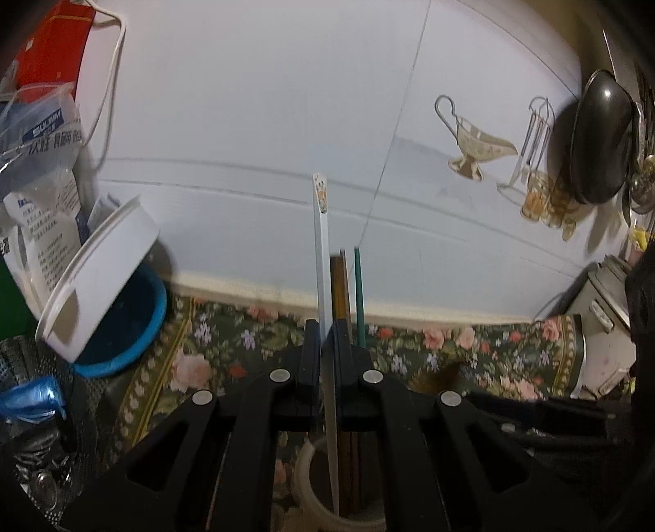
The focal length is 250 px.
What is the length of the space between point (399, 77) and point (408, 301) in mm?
290

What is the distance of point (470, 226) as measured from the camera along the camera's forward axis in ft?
0.94

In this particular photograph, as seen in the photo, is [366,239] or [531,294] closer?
[366,239]

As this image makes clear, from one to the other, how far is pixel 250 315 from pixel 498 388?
15.93 inches

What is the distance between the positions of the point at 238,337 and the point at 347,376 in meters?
0.26

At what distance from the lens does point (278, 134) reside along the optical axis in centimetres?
22.0

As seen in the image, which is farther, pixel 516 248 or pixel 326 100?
pixel 516 248

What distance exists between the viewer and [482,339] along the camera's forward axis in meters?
0.37

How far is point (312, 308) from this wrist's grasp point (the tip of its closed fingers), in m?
0.20

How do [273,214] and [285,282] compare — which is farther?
[285,282]

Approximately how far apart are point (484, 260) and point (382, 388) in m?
0.33

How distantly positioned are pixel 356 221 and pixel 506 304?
0.34m

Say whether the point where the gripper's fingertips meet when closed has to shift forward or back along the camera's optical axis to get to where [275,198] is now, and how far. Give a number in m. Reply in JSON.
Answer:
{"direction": "forward", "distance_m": 0.127}

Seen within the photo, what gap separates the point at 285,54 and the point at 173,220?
0.22 metres

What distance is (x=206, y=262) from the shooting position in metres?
0.30

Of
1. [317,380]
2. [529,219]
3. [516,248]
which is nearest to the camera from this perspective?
[317,380]

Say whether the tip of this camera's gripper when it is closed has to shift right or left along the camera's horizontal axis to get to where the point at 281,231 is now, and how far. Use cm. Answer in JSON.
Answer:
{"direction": "left", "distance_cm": 5.3}

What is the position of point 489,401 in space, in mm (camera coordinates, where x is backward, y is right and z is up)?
(-113, 99, -84)

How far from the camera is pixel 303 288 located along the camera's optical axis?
1.072 ft

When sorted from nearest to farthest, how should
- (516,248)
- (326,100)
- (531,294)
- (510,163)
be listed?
(326,100) < (510,163) < (516,248) < (531,294)

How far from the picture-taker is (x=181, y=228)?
0.27 m

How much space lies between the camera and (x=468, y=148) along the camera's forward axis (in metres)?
0.23

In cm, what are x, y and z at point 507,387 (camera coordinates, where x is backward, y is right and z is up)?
(-30.6, 30.2, -20.8)

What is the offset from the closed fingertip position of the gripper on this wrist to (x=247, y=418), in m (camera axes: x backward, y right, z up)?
(0.073, -0.022, -0.008)

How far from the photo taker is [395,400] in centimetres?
6.6

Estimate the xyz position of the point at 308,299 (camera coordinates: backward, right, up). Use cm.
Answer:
(-33.2, -2.6, -4.7)

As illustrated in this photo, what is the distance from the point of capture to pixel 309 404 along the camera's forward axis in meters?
0.07
